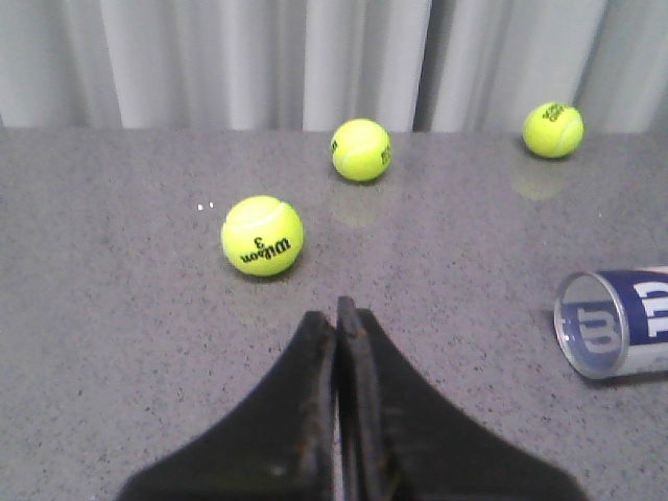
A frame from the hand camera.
Q: How far off is the surface at column 159, row 449 from the surface at column 447, row 395? Measure in cm. Tell me briefly.
A: Roughly 19.1 centimeters.
Q: Which lies at the greater depth: the surface at column 636, row 229 or the surface at column 296, row 452? Answer in a sentence.
A: The surface at column 636, row 229 is more distant.
Q: How far does the surface at column 159, row 449 lie from the point of view of this shot? Measure in cm. Tell me briefly.
A: Close to 31.6 centimeters.
Q: please estimate depth for the surface at column 146, row 370
Measure in cm. Answer in a sentence.
A: The surface at column 146, row 370 sits about 36.2 centimeters away.
Q: If I'm looking through this camera, how far away is the surface at column 37, row 466? Measure in cm. Answer in a sentence.
A: I'd estimate 30.5 centimeters.
Q: what is distance between the surface at column 37, row 466 and the surface at column 636, row 229
Measure in cm. Answer in a sentence.
A: It comes to 54.4 centimeters.
